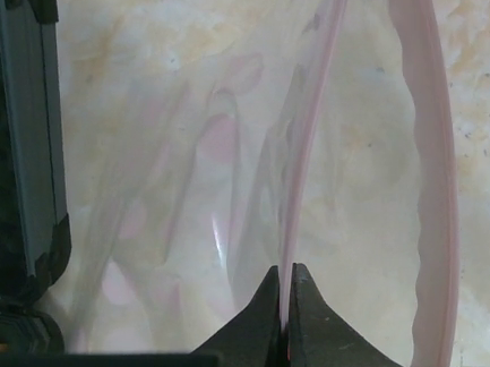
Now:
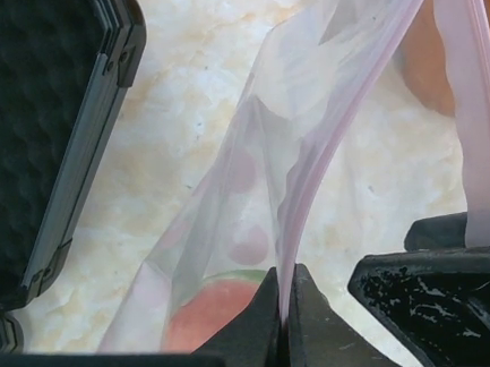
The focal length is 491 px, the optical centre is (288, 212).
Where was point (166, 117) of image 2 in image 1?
[136, 64]
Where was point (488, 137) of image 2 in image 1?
moved
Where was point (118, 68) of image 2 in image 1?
out of view
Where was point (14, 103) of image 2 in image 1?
out of view
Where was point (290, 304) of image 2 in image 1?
on the gripper
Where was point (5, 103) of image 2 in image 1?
out of view
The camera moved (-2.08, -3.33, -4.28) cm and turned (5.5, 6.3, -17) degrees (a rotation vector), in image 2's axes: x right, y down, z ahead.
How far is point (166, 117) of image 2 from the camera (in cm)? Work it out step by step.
In image 1: (136, 64)
Lens distortion: small
Without the rotation = (136, 64) rotated by (-5.5, -6.3, 17) degrees = (125, 63)
Disparity in y = 63 - 117 = -54 px
Pixels from centre = 63 - 212 = -149 px
Depth = (focal length × move down - pixels from centre × move ahead) / disparity = (491 × (-3.33) - (-149) × (-4.28)) / (-54) = (-1635.03 - 637.72) / (-54) = -2272.75 / (-54) = 42.1 cm
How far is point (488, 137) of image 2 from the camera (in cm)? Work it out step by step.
In image 1: it moved, so can't triangulate
Depth by eye ≈ 13.3 cm
